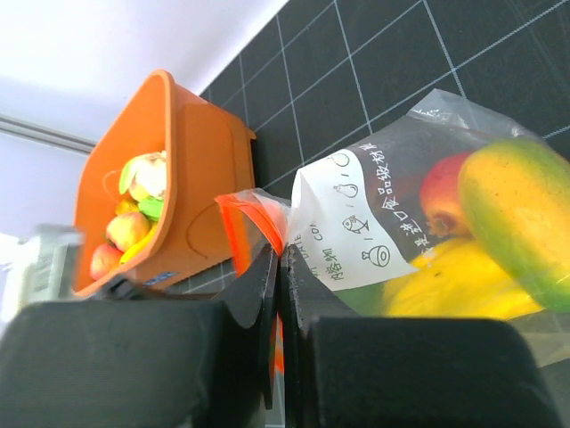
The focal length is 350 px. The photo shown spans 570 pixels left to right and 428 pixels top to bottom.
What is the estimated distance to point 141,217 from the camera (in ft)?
2.088

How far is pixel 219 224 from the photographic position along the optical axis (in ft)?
1.504

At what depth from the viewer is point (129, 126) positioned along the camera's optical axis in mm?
597

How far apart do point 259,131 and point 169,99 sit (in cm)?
16.9

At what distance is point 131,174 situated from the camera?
1.893 feet

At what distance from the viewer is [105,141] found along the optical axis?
62.7 cm

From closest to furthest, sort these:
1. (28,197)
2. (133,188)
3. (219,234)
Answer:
(219,234) → (133,188) → (28,197)

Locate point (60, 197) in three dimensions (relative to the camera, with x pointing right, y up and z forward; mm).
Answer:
(-518, 37, 791)

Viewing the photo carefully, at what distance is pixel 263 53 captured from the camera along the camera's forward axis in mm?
603

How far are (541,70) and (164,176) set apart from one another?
1.647 ft

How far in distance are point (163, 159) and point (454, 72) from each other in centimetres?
44.7

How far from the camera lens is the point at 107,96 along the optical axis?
29.64 inches

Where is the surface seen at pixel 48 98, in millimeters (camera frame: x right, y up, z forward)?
(-506, 245, 734)

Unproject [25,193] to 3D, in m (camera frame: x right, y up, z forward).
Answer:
(-0.565, 0.044, 0.746)

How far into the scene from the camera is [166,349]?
0.035m

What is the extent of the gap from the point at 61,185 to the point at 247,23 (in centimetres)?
55.8

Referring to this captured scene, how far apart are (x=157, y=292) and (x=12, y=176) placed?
0.703 meters

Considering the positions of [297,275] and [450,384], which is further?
[297,275]

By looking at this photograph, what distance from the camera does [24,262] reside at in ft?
0.589

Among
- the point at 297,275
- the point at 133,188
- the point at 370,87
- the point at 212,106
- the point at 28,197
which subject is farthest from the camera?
the point at 28,197

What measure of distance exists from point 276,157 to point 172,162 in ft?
0.569

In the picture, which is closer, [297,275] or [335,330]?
[335,330]
